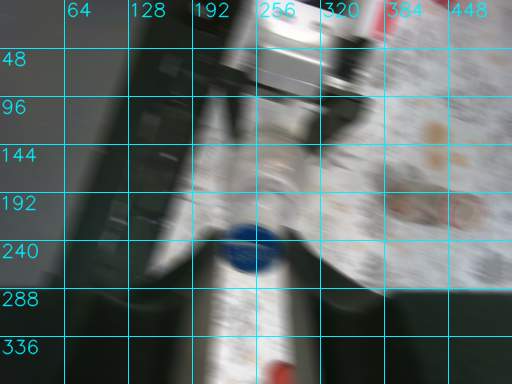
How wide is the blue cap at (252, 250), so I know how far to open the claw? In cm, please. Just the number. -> 2.6
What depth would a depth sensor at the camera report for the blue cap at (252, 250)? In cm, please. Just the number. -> 13.3
